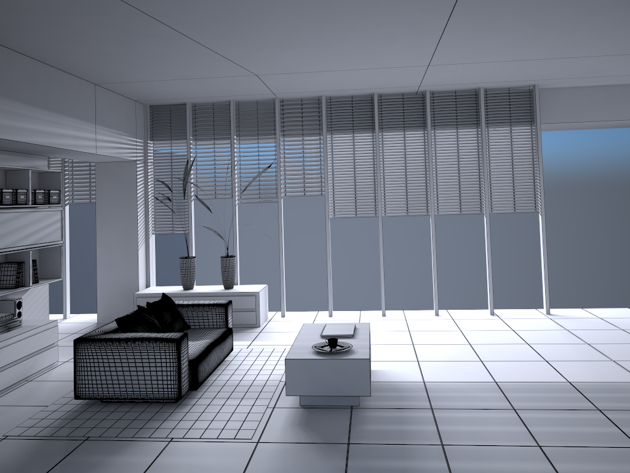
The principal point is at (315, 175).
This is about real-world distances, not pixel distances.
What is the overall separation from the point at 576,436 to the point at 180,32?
4.22m

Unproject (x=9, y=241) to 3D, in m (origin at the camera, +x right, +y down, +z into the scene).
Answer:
(-2.98, 0.64, 5.28)

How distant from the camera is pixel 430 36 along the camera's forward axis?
494cm

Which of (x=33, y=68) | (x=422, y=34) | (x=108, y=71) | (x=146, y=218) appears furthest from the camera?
(x=146, y=218)

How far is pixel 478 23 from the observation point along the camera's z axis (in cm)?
463

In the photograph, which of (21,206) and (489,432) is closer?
(489,432)

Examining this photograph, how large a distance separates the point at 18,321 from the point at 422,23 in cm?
469

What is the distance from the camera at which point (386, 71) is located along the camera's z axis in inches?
246

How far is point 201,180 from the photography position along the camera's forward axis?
25.7 feet

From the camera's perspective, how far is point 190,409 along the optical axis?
13.8ft

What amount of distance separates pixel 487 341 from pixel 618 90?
407cm

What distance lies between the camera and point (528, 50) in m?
5.56

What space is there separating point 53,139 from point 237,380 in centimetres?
305

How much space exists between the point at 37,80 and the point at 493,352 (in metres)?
5.29

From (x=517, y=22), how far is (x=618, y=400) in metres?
3.11

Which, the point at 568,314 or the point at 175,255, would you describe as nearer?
the point at 568,314

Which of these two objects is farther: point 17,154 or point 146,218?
point 146,218

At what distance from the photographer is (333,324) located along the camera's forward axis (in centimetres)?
514

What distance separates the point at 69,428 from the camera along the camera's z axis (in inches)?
154

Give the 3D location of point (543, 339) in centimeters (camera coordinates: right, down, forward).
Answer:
(251, 178, 595)

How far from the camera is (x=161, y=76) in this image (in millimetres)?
6171

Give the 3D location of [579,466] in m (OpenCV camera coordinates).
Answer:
(1.54, 1.69, 3.16)

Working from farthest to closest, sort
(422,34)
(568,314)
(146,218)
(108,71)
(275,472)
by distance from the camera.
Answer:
(146,218), (568,314), (108,71), (422,34), (275,472)
